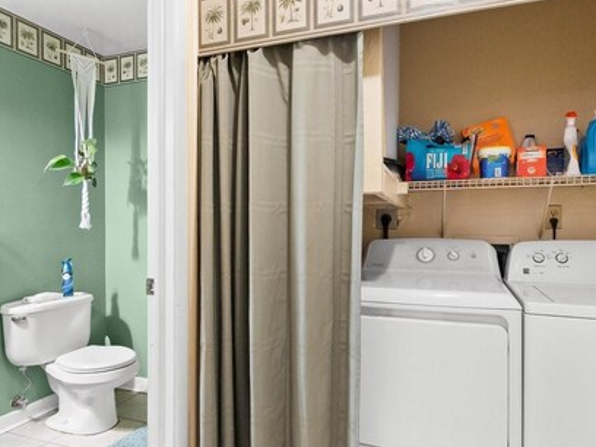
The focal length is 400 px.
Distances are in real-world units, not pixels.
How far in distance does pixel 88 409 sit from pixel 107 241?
1.21 m

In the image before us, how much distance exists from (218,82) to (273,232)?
58 cm

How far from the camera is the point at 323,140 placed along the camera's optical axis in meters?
1.34

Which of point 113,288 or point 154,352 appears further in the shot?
point 113,288

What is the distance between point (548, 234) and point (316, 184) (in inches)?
51.9

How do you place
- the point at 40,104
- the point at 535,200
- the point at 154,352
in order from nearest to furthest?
the point at 154,352 < the point at 535,200 < the point at 40,104

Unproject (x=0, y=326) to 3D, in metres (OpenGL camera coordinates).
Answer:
(-1.74, -0.61, -2.45)

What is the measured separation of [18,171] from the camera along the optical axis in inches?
100

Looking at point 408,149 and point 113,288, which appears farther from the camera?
point 113,288

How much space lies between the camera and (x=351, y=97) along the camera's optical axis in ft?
4.40

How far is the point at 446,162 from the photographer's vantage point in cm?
190

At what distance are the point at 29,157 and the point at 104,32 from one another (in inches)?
38.2

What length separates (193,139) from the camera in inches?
59.1

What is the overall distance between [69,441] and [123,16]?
2.54 metres

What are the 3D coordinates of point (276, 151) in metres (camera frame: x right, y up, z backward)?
(-0.07, 0.25, -1.40)

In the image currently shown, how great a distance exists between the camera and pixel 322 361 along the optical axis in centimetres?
132

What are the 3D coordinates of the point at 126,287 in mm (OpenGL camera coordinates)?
(-1263, -478, -3027)

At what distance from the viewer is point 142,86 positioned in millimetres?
3001

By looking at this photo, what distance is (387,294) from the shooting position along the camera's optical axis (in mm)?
1371

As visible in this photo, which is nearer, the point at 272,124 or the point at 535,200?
the point at 272,124

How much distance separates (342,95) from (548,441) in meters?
1.30

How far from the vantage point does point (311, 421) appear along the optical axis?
131 cm

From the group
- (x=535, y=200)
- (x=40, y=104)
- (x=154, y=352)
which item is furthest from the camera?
(x=40, y=104)
